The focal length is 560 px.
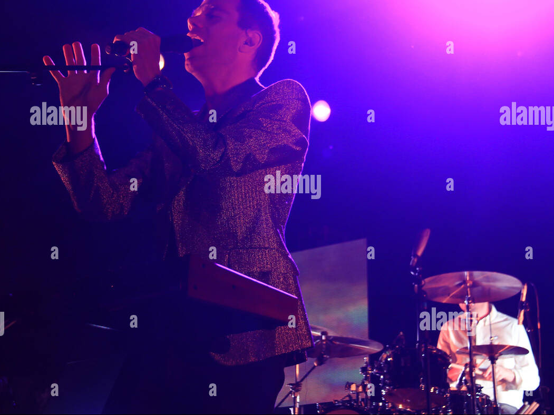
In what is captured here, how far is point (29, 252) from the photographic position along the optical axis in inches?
85.7

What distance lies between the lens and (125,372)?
113 centimetres

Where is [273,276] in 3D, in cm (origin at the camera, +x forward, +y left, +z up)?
(124, 1, -15)

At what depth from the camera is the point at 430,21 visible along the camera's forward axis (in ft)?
11.7

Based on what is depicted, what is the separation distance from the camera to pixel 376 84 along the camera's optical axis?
3.67 metres

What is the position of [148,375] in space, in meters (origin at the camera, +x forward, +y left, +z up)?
(1.11, 0.25, -0.33)

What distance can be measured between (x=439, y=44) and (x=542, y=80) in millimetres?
740

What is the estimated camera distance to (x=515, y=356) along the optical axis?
4.24 meters

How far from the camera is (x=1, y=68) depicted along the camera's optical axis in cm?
161

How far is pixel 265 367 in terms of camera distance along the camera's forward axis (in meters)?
1.17

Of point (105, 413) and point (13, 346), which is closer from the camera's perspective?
point (13, 346)

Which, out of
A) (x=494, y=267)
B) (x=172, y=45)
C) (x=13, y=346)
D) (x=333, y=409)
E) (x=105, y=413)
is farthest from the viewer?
(x=494, y=267)

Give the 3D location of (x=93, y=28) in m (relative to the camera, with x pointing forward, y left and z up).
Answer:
(2.65, 0.86, 0.84)

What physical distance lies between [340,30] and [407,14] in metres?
0.50

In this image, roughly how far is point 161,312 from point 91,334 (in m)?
0.13

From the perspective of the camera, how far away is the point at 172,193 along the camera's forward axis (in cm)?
140

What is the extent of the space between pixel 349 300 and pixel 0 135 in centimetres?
279

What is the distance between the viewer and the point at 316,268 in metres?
4.26

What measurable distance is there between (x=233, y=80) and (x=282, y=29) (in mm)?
1586

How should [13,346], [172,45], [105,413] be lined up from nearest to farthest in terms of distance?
[13,346] → [105,413] → [172,45]

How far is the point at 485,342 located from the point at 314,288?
148 centimetres

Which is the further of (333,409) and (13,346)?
(333,409)

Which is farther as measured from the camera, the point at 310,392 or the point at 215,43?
the point at 310,392
